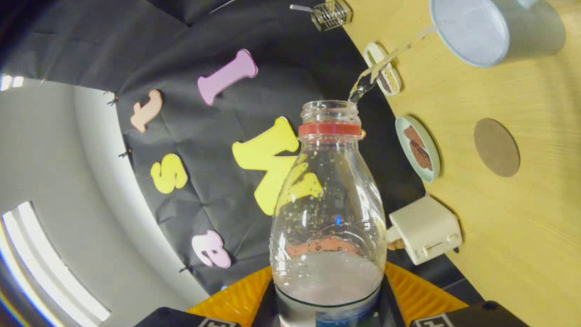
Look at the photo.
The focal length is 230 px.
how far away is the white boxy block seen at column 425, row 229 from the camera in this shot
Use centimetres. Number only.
47.8
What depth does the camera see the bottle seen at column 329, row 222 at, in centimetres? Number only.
9.4
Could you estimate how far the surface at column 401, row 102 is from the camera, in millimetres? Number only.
535
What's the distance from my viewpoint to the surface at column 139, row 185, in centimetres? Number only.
119.4
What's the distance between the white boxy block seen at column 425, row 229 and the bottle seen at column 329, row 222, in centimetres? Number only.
51.7
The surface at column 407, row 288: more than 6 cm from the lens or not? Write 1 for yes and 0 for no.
1
